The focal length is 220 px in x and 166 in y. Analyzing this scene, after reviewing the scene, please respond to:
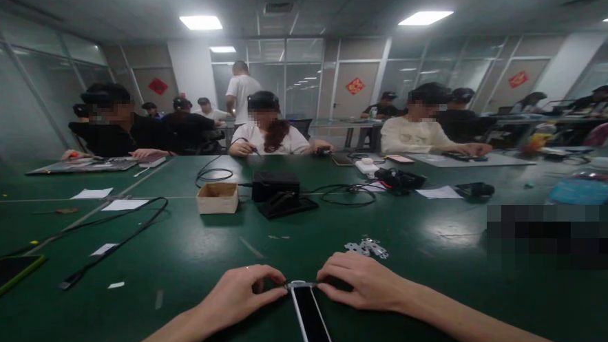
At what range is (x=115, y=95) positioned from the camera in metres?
1.131

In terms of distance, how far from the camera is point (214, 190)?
0.637 meters

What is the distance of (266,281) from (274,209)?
247mm

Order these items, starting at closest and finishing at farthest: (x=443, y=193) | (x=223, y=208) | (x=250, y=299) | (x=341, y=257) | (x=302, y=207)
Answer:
(x=250, y=299) → (x=341, y=257) → (x=223, y=208) → (x=302, y=207) → (x=443, y=193)

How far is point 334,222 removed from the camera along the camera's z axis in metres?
0.545

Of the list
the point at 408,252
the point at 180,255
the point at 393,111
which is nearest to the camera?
the point at 180,255

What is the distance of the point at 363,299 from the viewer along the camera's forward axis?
0.909 feet

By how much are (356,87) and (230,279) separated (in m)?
6.281

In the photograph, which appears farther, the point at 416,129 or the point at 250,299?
the point at 416,129

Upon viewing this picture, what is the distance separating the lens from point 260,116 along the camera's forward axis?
1.311 meters

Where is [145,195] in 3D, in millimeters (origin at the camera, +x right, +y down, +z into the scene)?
(-513, 102, 631)

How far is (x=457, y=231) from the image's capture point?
54.3 cm

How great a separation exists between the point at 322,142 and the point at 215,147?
2.134 meters

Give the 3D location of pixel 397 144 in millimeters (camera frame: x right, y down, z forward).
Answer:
(538, -195, 1436)

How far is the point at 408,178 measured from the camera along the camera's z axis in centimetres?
81.0

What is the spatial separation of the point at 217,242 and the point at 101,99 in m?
1.370

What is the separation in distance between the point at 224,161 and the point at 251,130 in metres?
0.435

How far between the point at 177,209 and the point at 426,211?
688 millimetres

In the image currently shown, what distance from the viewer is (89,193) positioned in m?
0.614

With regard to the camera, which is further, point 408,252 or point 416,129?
point 416,129

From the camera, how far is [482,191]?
2.452 feet

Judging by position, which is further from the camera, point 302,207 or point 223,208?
point 302,207

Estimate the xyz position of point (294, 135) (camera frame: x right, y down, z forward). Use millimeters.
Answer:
(-66, -288, 1418)
